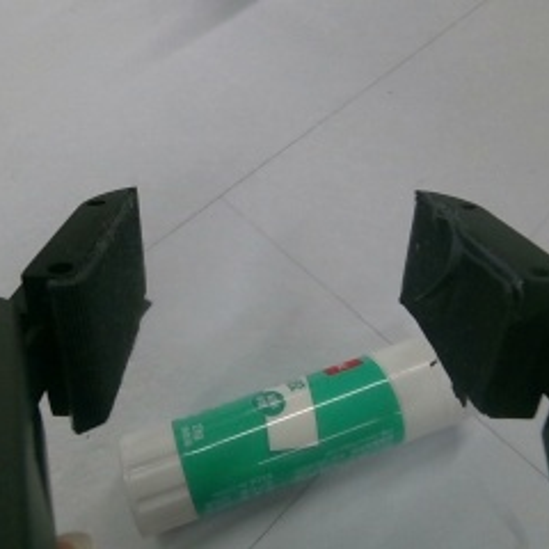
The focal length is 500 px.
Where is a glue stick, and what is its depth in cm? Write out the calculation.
Pixel: (255, 444)
Edge pixels: (273, 388), (304, 479)
Span in the image = sqrt((304 - 273)^2 + (479 - 388)^2) = 96 px
Physical span: about 2.4 cm
Distance from the camera = focal length * physical span / span in the image = 500 * 2.4 / 96 = 12.5 cm
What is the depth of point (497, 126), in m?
0.21
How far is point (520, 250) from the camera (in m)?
0.08
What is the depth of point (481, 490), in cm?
14.0
